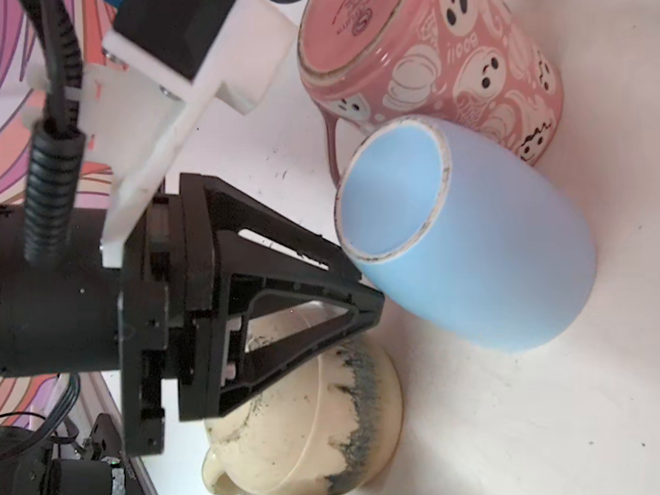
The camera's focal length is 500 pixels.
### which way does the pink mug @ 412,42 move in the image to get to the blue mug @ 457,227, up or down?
down

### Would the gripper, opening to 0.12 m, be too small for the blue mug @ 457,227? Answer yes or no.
No.

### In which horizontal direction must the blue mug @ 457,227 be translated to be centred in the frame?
left

